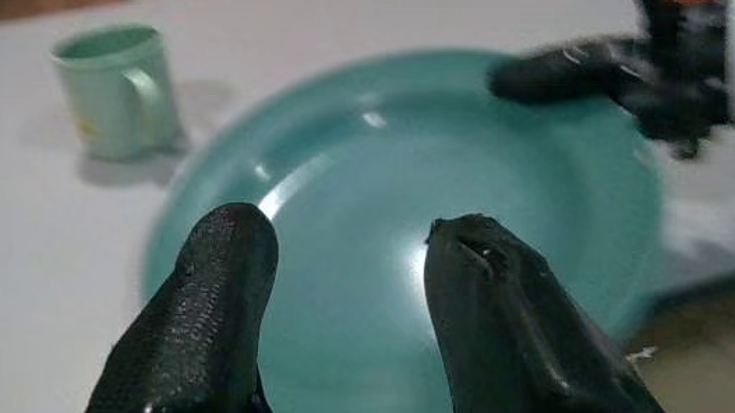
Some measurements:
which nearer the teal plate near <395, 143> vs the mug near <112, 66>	the teal plate
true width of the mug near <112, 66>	7 cm
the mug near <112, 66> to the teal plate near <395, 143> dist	20 cm
